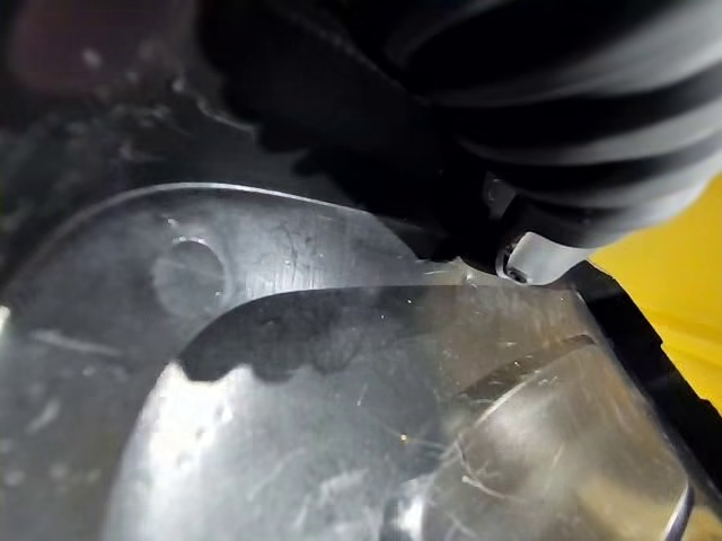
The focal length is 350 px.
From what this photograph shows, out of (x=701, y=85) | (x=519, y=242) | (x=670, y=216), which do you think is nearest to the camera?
(x=701, y=85)

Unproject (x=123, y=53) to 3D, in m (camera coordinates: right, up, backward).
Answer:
(-0.048, 0.046, -0.069)

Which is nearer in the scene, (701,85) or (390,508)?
(701,85)

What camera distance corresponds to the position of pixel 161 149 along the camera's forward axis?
87mm

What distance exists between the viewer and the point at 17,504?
0.229 feet

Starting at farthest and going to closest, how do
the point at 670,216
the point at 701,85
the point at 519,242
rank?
the point at 519,242
the point at 670,216
the point at 701,85

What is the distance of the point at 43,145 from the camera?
7.3 cm

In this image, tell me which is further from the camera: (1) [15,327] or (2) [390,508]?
(2) [390,508]

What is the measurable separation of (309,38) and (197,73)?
2.5 cm

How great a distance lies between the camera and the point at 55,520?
0.074 m

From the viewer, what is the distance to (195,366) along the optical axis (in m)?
0.094

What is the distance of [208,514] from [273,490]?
1.7 centimetres

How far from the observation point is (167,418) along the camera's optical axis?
88 mm

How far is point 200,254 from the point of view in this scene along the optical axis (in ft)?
0.316

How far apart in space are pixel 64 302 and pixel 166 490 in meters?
0.050

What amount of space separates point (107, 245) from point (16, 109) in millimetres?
32

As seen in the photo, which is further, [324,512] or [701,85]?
[324,512]

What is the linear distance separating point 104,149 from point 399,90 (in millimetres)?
69

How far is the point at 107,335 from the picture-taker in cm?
8.5

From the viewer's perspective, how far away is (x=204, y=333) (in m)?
0.097

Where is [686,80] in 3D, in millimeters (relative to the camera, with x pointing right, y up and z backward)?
(43, 29, -48)

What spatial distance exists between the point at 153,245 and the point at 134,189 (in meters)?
0.015

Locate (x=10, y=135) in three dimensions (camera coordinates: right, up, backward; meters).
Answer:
(-0.070, 0.030, -0.068)
